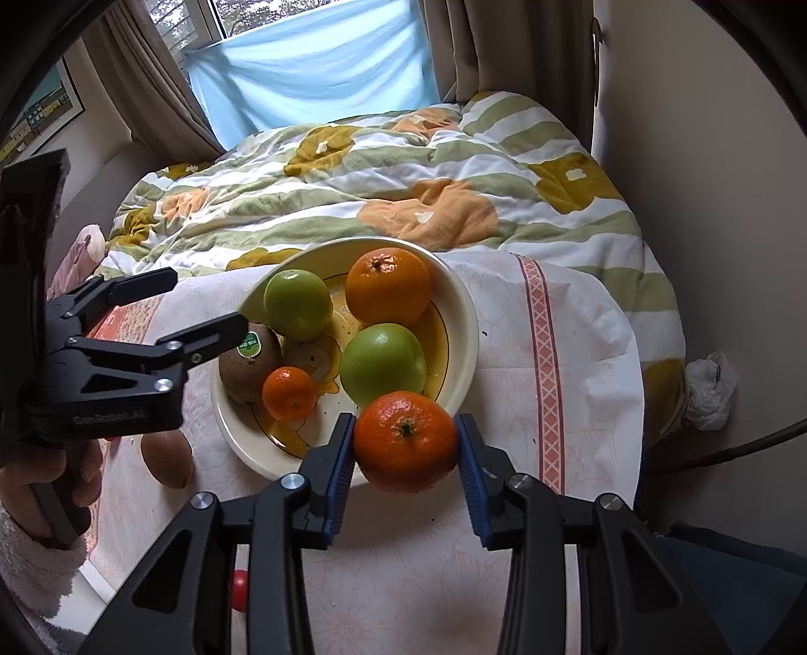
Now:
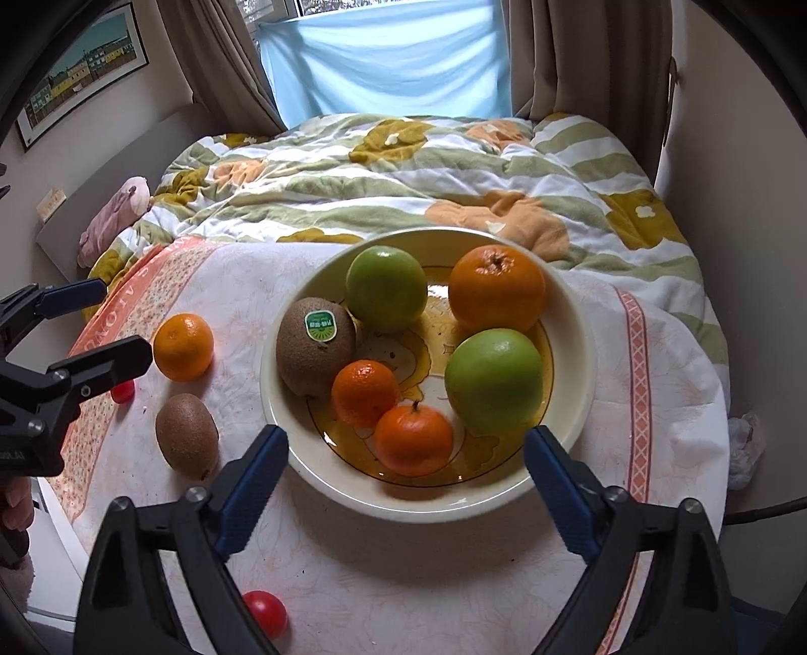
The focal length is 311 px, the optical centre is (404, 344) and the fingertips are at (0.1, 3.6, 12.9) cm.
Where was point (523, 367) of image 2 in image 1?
[390, 356]
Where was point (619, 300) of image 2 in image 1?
[520, 271]
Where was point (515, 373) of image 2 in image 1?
[383, 362]
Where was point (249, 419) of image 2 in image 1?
[213, 431]
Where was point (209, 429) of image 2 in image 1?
[183, 445]
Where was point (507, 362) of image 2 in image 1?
[376, 353]
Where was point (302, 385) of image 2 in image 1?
[242, 395]
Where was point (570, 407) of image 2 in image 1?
[455, 383]
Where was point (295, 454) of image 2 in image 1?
[244, 452]
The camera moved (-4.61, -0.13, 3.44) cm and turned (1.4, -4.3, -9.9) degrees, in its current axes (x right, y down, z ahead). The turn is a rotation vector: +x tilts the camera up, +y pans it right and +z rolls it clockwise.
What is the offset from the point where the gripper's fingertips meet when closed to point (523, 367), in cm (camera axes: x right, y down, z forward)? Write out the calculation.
In image 1: (390, 356)
Lens distortion: small
Without the rotation = (390, 356) rotated by (-1.4, 4.3, 9.9) degrees = (411, 363)
Parallax in x = 411 − 523 = -112 px
Pixels from centre = 411 − 404 = 7 px
Depth = (focal length × move right − pixels from centre × move ahead) ÷ parallax = (311 × (-4.61) − 7 × 3.44) ÷ (-112) = (-1433.71 − 24.08) ÷ (-112) = -1457.79 ÷ (-112) = 13.0 cm
Right of the camera ≈ 5.2 cm
Down from the camera ≈ 1.0 cm
Offset = (right, down, depth) − fingertips = (5.2, 1.0, 13.0) − (0.1, 3.6, 12.9) = (5.1, -2.6, 0.1) cm
Between the fingers? no
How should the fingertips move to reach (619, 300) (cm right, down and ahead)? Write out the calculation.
In image 1: (520, 271)
Lens distortion: too large to triangulate
Depth by eye ≈ 20.0 cm
Right of the camera ≈ 17.0 cm
Down from the camera ≈ -3.5 cm
Offset = (right, down, depth) − fingertips = (17.0, -3.5, 20.0) − (0.1, 3.6, 12.9) = (16.9, -7.1, 7.1) cm
Between the fingers? no
